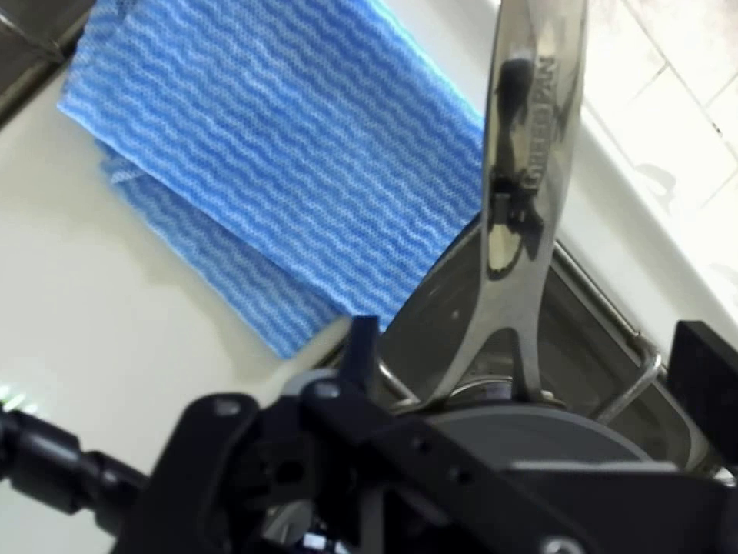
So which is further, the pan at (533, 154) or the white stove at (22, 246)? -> white stove
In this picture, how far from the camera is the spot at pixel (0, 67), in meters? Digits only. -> 0.249
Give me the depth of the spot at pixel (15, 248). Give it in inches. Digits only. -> 10.3
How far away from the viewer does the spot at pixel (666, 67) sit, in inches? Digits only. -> 47.1
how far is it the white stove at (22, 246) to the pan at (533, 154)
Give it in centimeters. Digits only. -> 22.4
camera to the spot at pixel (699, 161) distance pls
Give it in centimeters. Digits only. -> 124.8
